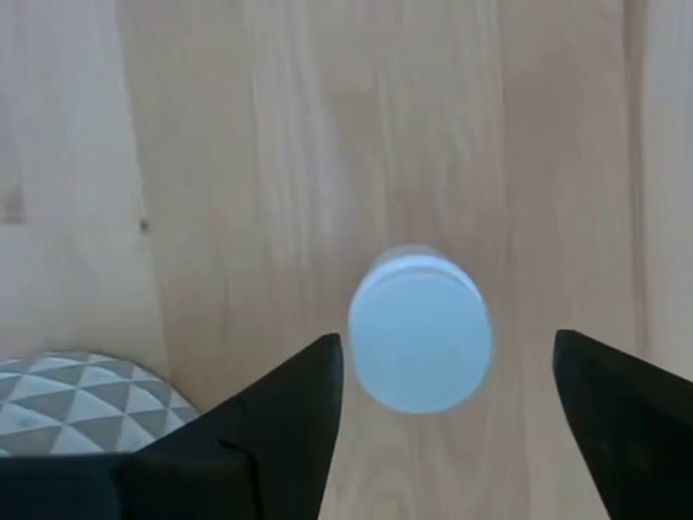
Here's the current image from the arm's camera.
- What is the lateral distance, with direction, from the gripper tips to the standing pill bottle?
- left: 6 millimeters
